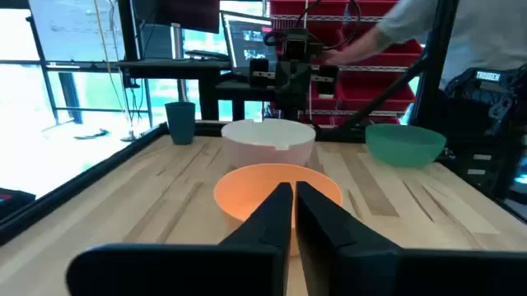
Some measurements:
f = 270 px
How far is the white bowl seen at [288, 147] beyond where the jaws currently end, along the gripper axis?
276 millimetres
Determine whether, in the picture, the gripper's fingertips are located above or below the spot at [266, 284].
Above
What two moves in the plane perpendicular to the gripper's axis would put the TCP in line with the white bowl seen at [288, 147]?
22 millimetres to the right, then 75 millimetres down
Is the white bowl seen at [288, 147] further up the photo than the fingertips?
Yes
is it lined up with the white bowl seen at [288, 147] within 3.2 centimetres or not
No
